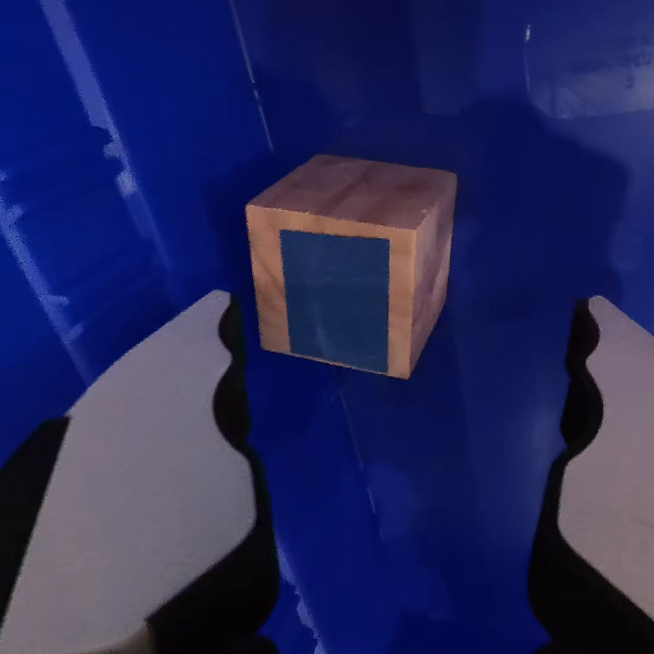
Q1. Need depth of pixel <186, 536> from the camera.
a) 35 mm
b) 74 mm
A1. b

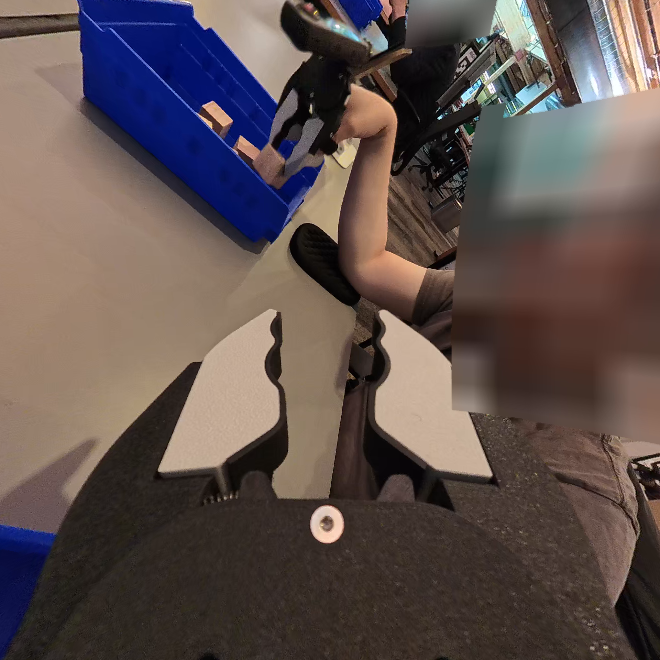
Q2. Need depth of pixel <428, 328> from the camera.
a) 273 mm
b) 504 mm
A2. b

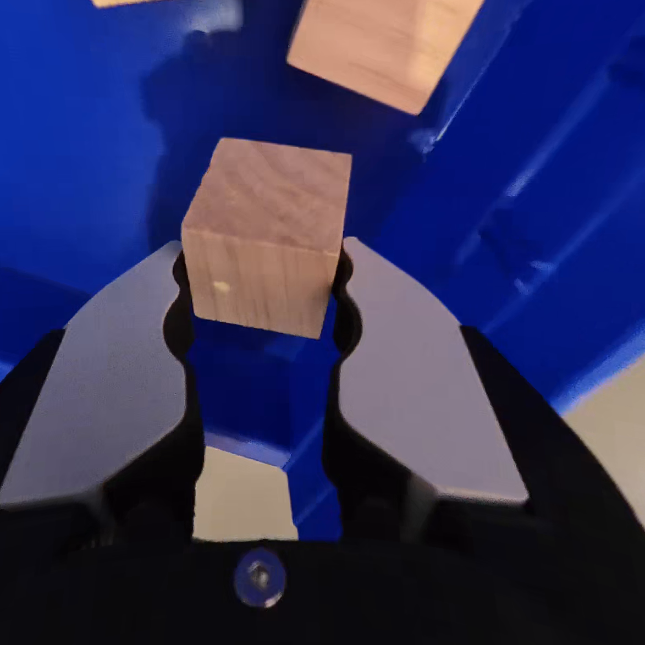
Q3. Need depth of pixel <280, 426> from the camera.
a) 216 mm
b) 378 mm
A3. a

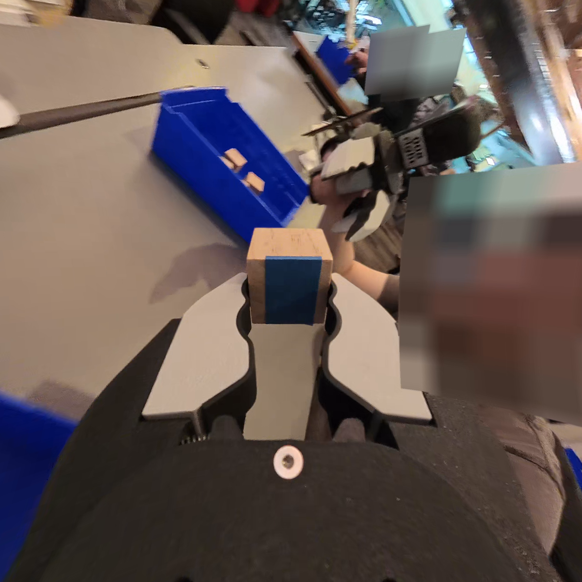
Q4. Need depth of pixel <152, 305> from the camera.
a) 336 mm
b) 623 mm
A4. a

